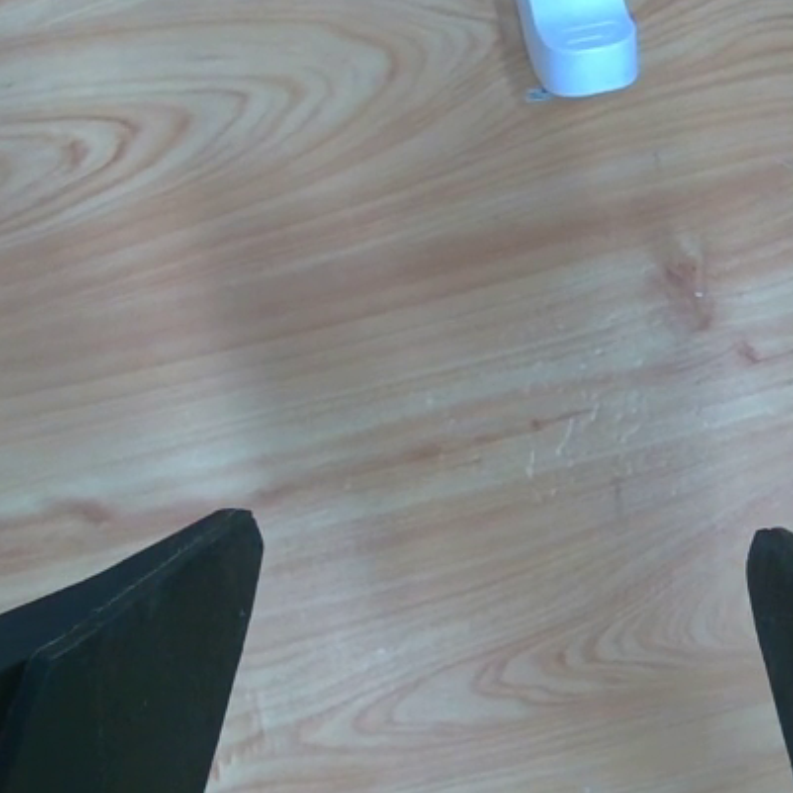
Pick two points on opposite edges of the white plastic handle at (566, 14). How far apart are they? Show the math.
Real size ≈ 3.1 cm
Opposite edges: (523, 24), (624, 3)
Size in pixels = √((624 - 523)² + (24 - 3)²) = 103 px
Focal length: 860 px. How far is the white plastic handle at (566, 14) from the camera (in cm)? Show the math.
Depth = focal length × real size / size in pixels = 860 × 3.1 / 103 = 25.9 cm
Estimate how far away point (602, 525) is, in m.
0.293
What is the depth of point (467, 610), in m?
0.292
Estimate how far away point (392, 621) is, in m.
0.290
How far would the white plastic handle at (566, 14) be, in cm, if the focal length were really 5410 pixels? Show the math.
Depth = focal length × real size / size in pixels = 5410 × 3.1 / 103 = 162.8 cm
